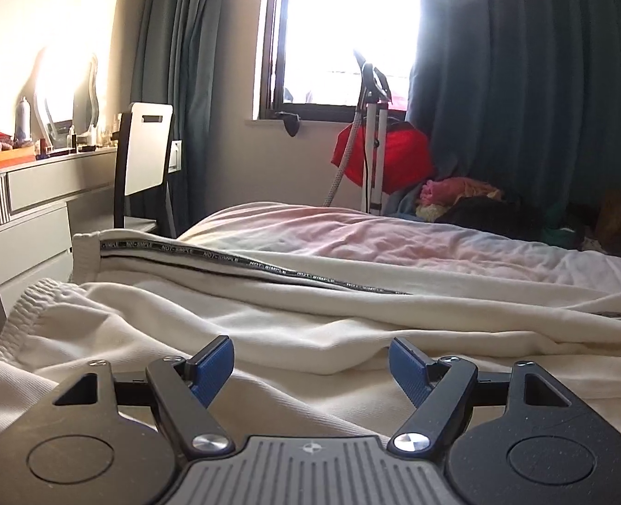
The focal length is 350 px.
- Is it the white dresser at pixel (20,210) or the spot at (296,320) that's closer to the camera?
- The spot at (296,320)
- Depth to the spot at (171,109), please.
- 1312 millimetres
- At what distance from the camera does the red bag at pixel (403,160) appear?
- 1328 millimetres
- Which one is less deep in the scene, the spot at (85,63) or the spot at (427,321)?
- The spot at (427,321)
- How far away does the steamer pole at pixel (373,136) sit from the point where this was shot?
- 1133 millimetres
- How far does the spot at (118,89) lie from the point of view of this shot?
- 1577 millimetres
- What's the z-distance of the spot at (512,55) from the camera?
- 1312 millimetres
